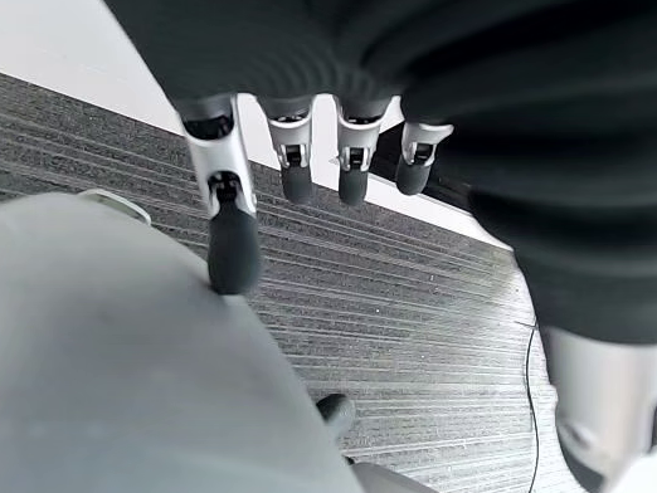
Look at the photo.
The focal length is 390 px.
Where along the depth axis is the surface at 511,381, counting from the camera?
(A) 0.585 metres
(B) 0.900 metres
B
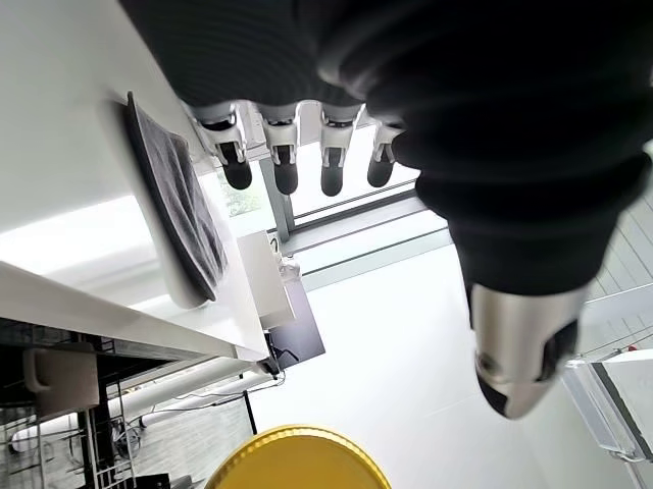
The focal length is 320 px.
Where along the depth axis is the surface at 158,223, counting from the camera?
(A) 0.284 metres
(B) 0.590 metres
A
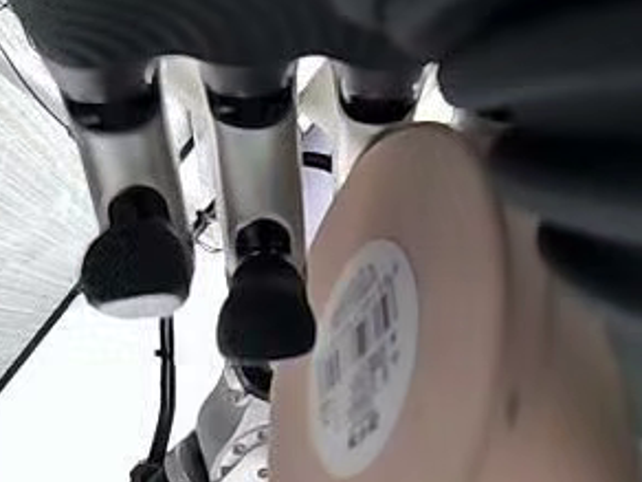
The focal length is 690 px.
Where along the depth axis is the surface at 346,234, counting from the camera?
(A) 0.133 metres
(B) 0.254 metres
A
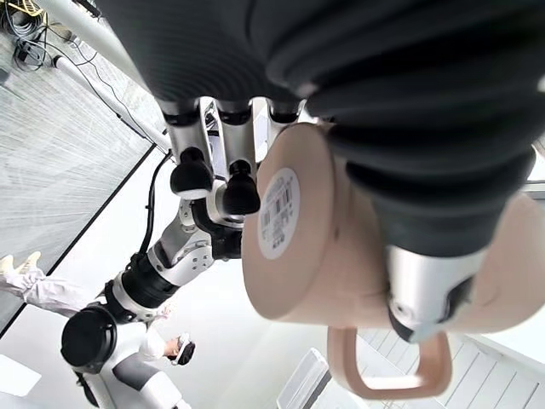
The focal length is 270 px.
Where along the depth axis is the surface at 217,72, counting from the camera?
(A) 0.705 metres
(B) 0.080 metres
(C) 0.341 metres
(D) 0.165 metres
B
